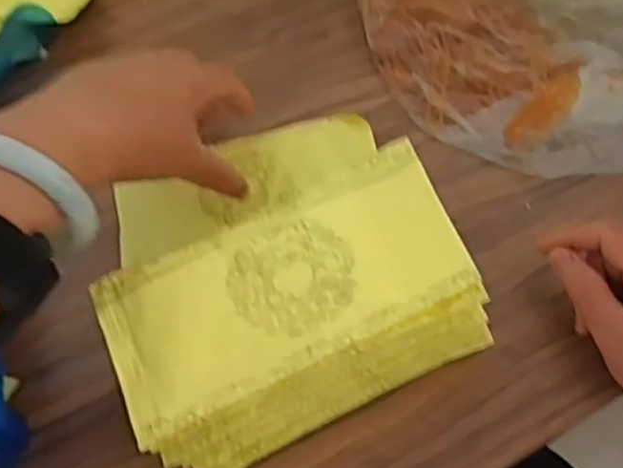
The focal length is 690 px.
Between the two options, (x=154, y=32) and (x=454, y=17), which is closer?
(x=454, y=17)

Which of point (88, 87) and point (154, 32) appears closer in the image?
point (88, 87)

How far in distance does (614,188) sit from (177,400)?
0.308 meters

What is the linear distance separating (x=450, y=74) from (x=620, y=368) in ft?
0.782

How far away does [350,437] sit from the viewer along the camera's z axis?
405 mm

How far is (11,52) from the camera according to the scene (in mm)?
519

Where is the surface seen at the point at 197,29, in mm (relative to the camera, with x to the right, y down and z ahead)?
(-82, -158, 565)

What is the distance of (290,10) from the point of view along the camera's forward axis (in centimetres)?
56.5

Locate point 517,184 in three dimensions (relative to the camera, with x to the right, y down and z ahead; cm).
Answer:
(14.3, -3.4, 46.0)

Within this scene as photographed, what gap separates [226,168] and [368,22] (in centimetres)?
17.3

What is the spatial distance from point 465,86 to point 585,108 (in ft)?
0.287

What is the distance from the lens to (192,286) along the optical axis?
360 millimetres

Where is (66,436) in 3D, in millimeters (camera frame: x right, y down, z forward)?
(-134, 116, 445)

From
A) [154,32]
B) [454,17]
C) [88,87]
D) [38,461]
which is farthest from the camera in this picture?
[154,32]

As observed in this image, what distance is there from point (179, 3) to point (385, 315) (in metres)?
0.353

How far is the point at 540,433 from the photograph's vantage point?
39.4cm

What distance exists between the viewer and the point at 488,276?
1.431 feet

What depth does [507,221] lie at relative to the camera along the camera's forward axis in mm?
449

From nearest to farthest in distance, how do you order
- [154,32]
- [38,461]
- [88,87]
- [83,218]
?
[83,218]
[88,87]
[38,461]
[154,32]

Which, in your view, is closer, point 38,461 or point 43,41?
point 38,461

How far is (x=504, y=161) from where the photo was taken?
46.7 centimetres

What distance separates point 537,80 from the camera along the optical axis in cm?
46.0

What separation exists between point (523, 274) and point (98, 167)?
0.832 ft
